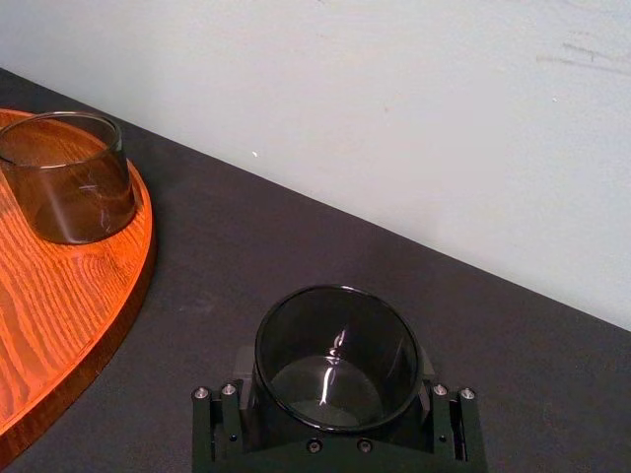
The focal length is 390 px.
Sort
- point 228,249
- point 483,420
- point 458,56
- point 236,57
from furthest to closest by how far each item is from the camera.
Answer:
1. point 236,57
2. point 228,249
3. point 458,56
4. point 483,420

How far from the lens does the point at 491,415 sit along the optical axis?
0.206 meters

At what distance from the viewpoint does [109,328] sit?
0.197 m

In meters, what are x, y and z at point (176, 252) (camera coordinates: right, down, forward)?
(-0.096, 0.007, 0.264)

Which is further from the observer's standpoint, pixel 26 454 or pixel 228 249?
pixel 228 249

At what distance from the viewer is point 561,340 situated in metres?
0.251

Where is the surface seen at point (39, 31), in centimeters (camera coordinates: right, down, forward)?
(-27.7, -21.1, 38.4)

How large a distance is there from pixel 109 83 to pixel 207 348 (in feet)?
1.004

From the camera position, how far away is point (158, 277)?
0.806ft

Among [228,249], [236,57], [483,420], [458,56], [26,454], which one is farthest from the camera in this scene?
[236,57]

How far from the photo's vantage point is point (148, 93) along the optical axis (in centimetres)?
36.1

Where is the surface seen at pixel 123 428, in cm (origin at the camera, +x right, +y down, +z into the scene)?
(-8.9, 8.5, 17.7)

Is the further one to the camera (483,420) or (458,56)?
(458,56)

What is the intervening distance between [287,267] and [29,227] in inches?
6.86

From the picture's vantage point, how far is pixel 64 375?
174 millimetres

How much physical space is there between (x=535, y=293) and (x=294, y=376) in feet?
0.650

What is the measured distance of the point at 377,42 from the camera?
9.65 inches

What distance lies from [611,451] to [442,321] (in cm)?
10.5

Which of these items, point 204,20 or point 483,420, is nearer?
point 483,420

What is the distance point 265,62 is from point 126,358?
8.74 inches

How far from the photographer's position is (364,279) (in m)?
0.269

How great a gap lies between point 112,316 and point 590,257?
0.969 feet

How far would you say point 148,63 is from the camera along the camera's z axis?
341mm
